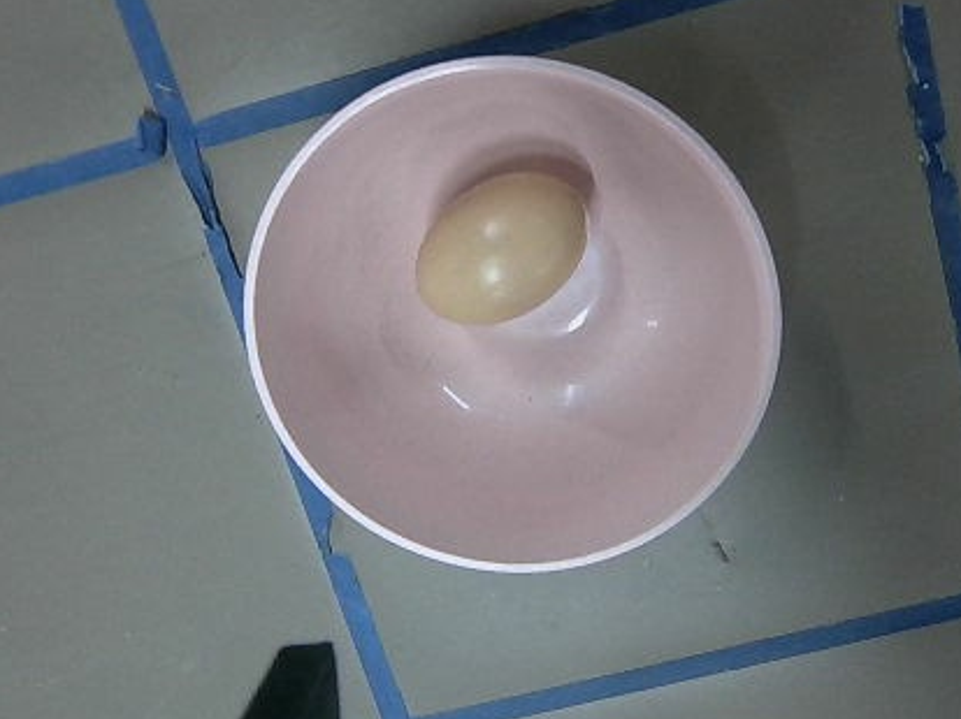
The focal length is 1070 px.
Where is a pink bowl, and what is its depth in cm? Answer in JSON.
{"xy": [539, 441], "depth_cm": 35.6}
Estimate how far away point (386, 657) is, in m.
0.405
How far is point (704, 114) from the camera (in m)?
0.350
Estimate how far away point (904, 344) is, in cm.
36.8
